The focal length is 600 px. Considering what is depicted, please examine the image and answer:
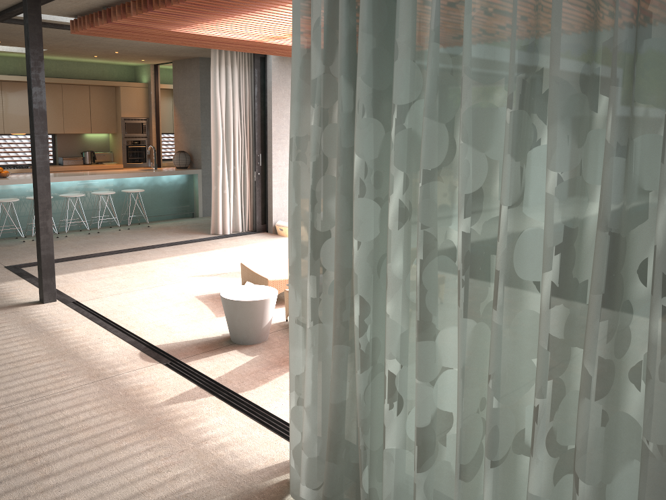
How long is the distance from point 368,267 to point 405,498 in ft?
3.03

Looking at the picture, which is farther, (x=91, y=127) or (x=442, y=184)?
(x=91, y=127)

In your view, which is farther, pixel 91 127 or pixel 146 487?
pixel 91 127

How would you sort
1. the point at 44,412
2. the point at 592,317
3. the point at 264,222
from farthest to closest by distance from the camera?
the point at 264,222 → the point at 44,412 → the point at 592,317

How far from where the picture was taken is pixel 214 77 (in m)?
8.99

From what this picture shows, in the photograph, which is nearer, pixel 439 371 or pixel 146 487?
pixel 439 371

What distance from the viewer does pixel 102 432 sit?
138 inches

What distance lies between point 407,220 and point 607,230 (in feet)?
2.44

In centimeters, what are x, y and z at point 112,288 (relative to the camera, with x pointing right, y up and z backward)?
(-237, -41, -648)

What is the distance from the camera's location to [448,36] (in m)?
1.95

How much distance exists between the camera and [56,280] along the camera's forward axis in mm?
6791

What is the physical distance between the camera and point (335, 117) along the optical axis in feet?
8.24

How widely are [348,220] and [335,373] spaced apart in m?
0.65

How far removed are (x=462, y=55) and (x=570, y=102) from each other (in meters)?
0.48

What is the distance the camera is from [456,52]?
1.99 metres

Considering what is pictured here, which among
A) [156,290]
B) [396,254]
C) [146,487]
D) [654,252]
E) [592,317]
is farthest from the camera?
[156,290]

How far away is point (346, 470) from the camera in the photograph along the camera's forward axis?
267cm

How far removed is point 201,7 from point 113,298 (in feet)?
9.93

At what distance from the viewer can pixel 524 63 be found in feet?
5.70

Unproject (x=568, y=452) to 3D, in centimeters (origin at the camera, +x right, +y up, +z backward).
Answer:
(74, -63, -192)

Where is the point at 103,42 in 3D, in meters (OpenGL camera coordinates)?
(-3.45, 3.11, -8.72)

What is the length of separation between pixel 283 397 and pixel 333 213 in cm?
182

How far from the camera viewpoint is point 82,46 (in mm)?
9302
